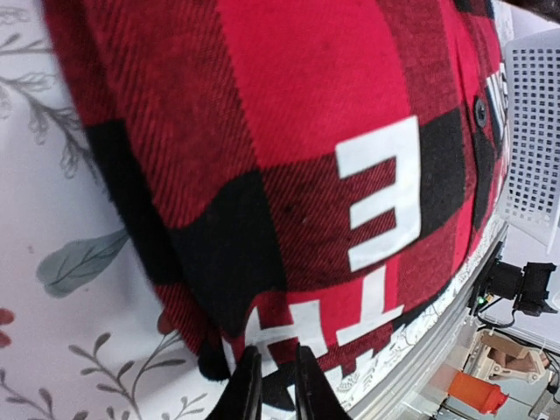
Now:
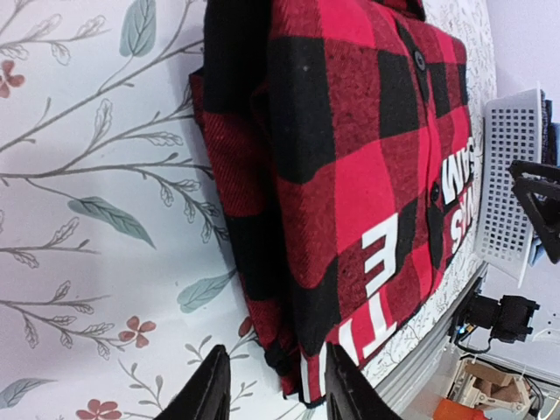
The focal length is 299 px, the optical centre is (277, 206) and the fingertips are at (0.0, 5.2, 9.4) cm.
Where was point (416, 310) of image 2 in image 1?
[441, 290]
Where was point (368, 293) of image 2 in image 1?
[356, 264]
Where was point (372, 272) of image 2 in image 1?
[367, 228]
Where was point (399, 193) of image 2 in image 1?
[425, 86]
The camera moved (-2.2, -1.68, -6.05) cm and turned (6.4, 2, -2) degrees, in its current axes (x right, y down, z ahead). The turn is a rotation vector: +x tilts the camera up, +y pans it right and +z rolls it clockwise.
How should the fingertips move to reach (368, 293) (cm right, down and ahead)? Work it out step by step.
In image 1: (356, 264)
Lens distortion: too large to triangulate
Estimated depth ≈ 13.6 cm
Right of the camera ≈ 4.4 cm
Down from the camera ≈ 4.2 cm
Offset = (right, down, depth) - fingertips = (4.4, 4.2, 13.6) - (0.0, 5.2, 9.4) = (4.4, -1.0, 4.2) cm
Between the fingers? no
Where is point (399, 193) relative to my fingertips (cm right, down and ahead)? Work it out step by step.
In image 1: (425, 86)
Lens distortion: too large to triangulate
Estimated depth ≈ 13.5 cm
Right of the camera ≈ 5.9 cm
Down from the camera ≈ -0.6 cm
Offset = (right, down, depth) - fingertips = (5.9, -0.6, 13.5) - (0.0, 5.2, 9.4) = (5.9, -5.8, 4.1) cm
Between the fingers? no
